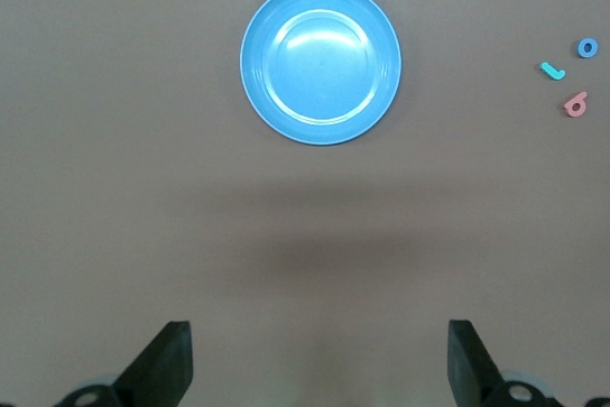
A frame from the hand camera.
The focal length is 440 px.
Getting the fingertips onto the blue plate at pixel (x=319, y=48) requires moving 28 mm left, 175 mm up and 404 mm forward.
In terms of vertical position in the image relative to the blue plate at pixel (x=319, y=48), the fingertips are further down.
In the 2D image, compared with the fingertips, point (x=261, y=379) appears lower.
